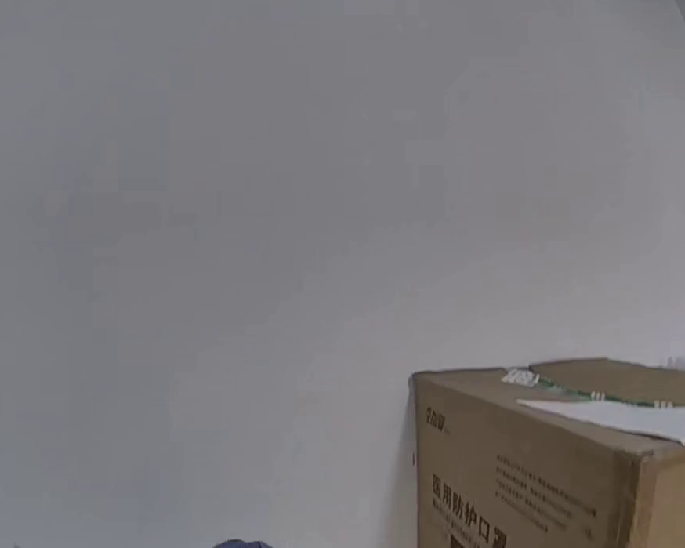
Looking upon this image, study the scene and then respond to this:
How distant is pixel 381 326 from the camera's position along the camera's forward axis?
0.920 meters

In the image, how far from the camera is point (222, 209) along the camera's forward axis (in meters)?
0.868

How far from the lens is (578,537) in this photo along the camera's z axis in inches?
13.53

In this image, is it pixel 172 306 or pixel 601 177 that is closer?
pixel 172 306

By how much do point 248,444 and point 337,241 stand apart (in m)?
0.451

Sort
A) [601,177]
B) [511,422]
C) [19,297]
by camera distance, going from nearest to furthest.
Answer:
1. [511,422]
2. [19,297]
3. [601,177]

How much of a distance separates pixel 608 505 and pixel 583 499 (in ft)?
0.104

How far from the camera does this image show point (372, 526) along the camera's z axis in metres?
0.869

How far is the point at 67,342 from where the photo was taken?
760mm

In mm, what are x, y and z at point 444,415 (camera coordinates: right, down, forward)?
(164, 212, 660)

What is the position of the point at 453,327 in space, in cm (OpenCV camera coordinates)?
(24.2, 10.8, 95.7)

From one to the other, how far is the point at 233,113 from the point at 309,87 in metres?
0.176

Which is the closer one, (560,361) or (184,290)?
(184,290)

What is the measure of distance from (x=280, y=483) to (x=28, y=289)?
26.13 inches

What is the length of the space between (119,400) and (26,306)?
0.921ft

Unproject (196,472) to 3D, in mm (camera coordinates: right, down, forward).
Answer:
(-290, 391, 791)

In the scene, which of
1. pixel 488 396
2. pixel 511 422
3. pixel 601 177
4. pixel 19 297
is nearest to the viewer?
pixel 511 422

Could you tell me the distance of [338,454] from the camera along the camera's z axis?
0.869 meters

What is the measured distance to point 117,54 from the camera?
2.799 feet

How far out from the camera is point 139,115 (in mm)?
849

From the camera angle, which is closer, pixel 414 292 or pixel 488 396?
pixel 488 396

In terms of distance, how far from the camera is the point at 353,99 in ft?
3.154

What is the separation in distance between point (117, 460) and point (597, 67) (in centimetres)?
164.5
